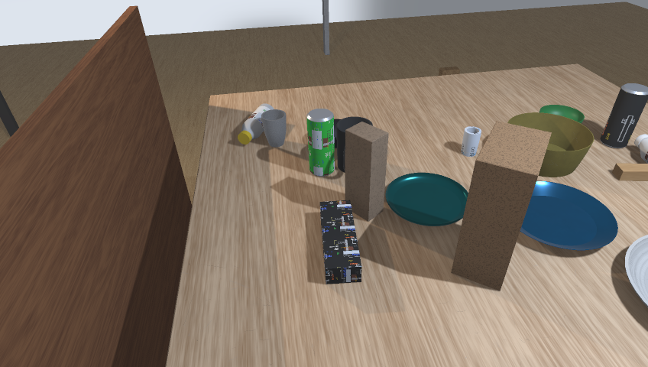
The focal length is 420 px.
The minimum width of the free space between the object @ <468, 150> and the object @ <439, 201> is 4.7 inches.
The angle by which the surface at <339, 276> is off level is 90 degrees.
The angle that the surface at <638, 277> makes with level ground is 32 degrees.
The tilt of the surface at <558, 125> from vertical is 9 degrees.
